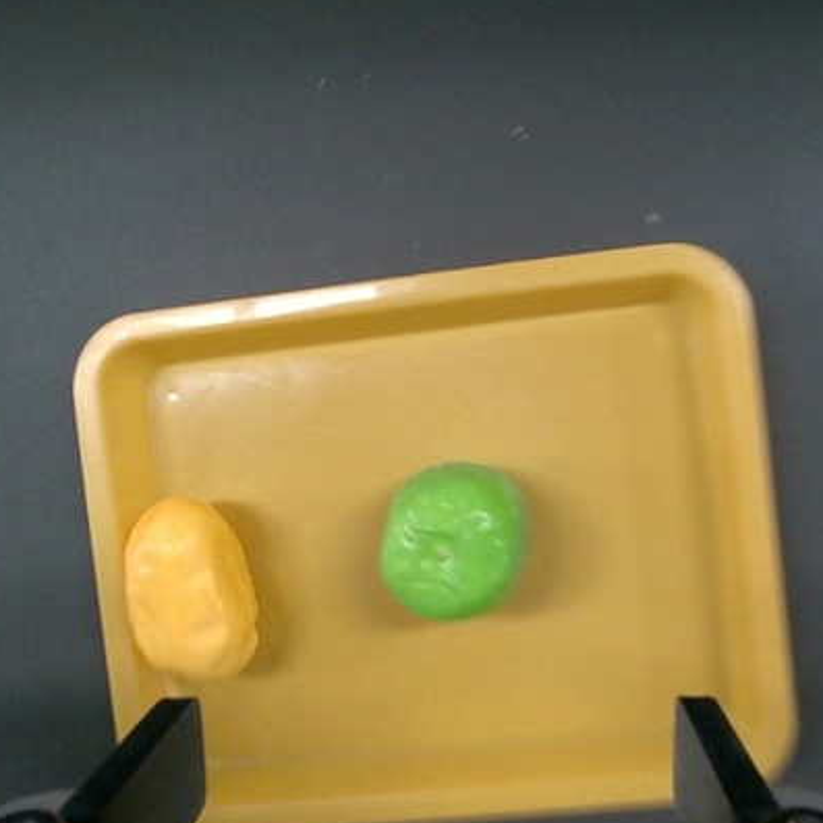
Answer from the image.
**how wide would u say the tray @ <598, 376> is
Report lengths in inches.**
About 12.5 inches.

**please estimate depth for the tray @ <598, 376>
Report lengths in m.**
That's 0.397 meters.

